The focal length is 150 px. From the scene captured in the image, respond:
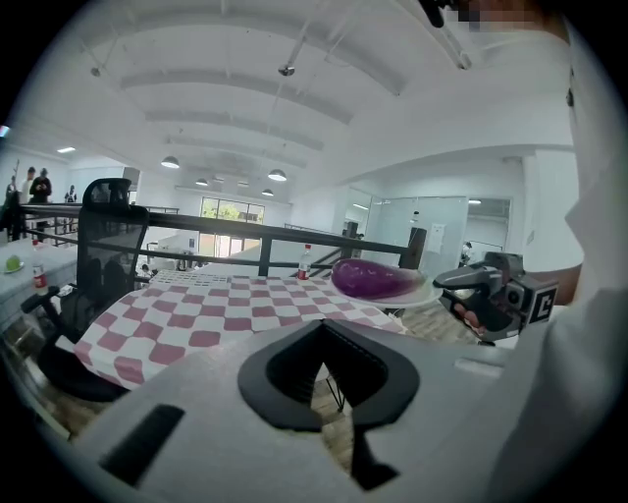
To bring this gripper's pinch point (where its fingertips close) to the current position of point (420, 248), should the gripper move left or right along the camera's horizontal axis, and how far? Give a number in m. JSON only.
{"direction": "right", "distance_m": 1.281}

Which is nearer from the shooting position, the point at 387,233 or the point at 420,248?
the point at 420,248

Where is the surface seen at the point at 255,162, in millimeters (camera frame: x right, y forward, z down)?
(-2370, 4971, -3375)

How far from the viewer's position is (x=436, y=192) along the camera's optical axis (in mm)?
2982

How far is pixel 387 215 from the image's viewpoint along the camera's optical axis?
4453mm

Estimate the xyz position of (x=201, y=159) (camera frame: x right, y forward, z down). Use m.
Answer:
(-4.588, 4.455, -3.608)

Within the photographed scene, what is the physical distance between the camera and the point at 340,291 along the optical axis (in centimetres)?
15.5

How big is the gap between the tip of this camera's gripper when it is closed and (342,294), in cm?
4.9

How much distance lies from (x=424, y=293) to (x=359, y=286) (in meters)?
0.100

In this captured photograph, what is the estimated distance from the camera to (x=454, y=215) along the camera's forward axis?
8.581 feet

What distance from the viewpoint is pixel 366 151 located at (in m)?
2.486

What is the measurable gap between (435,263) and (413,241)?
2.152 m

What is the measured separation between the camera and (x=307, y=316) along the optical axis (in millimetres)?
540

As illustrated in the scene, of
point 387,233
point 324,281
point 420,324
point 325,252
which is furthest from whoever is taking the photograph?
point 387,233

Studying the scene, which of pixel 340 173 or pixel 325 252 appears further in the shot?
pixel 340 173

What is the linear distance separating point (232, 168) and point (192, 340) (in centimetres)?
684.5

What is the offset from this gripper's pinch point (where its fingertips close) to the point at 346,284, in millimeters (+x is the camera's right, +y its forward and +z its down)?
(22, 39, -18)

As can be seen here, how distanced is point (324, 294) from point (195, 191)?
7.436 meters

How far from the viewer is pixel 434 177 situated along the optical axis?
115.09 inches

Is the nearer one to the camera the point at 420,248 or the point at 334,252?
the point at 420,248

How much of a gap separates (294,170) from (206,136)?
3413 millimetres

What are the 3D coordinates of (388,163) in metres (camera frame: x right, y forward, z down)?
(1.126, 2.046, -1.390)

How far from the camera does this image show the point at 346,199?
157.93 inches

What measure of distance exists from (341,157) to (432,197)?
2513 millimetres

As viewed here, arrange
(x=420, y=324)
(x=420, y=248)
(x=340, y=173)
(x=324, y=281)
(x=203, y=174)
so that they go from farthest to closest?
(x=203, y=174) > (x=340, y=173) > (x=420, y=324) > (x=420, y=248) > (x=324, y=281)

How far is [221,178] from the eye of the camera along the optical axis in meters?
5.278

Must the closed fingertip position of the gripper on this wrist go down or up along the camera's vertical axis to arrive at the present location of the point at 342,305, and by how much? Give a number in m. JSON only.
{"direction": "down", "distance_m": 0.208}
